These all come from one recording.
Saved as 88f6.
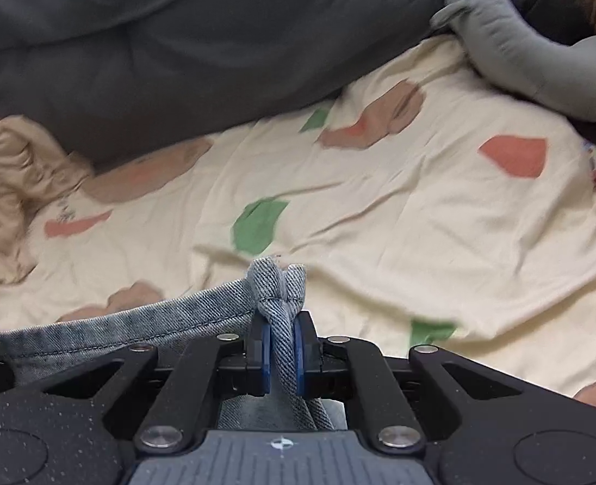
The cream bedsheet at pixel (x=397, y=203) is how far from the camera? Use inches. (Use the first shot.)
15.0

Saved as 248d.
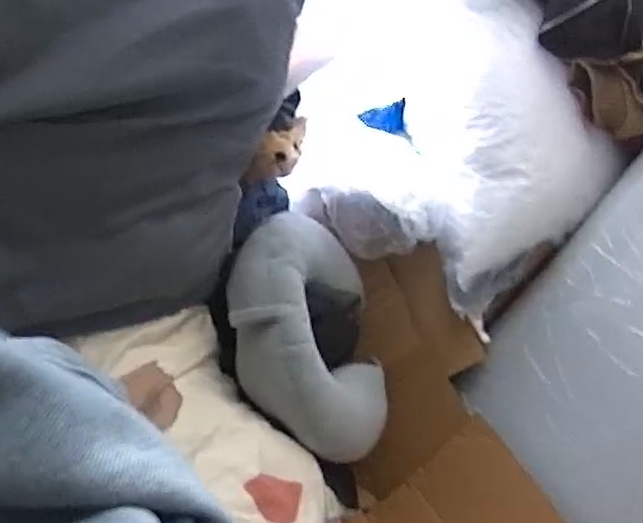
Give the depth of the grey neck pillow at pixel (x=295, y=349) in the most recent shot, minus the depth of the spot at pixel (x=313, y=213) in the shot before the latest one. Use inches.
10.7

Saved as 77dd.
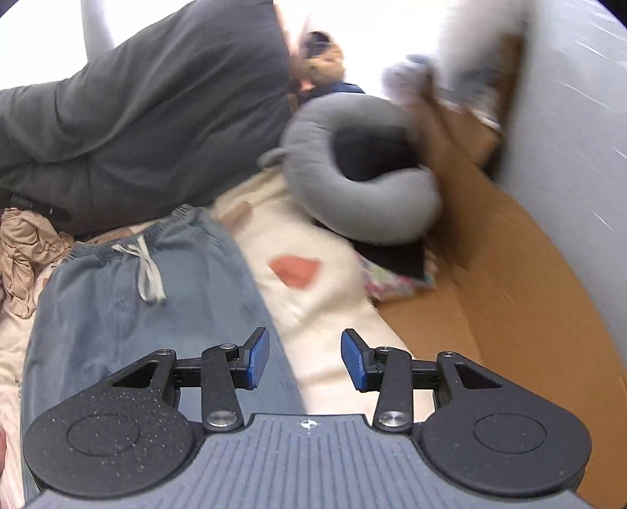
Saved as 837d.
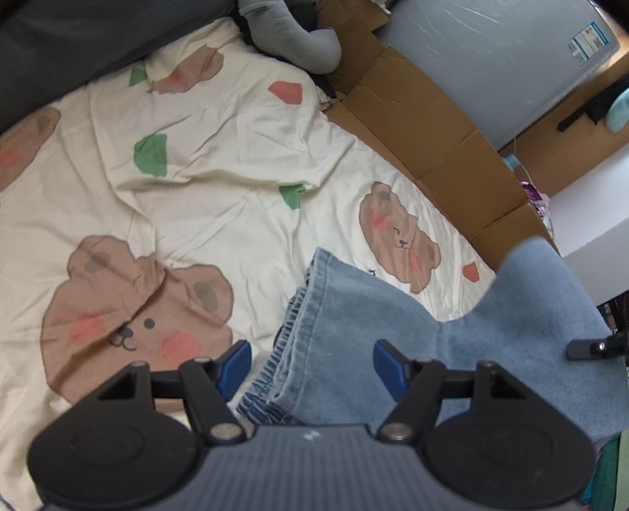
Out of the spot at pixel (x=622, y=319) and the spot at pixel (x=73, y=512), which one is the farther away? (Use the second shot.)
spot at pixel (x=622, y=319)

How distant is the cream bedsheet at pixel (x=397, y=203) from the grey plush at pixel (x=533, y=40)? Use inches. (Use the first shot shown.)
9.9

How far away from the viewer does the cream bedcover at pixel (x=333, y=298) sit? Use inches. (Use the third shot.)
16.6

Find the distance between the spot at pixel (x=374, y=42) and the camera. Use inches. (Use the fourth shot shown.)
19.2

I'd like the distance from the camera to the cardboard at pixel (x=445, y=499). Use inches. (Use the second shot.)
32.5

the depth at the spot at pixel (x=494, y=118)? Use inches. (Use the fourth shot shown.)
19.3

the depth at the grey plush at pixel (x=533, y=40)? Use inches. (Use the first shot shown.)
13.8

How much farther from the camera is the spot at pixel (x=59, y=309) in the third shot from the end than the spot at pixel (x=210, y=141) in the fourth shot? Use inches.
9.2

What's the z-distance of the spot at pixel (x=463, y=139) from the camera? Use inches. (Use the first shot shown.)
15.4

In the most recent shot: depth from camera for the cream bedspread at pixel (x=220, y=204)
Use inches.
12.4

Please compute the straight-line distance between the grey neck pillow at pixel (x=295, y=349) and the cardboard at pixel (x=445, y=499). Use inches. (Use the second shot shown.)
12.7

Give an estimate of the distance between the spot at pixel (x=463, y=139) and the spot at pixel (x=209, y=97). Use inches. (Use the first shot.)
12.9

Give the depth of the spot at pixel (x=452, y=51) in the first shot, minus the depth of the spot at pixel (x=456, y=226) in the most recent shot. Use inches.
-6.6

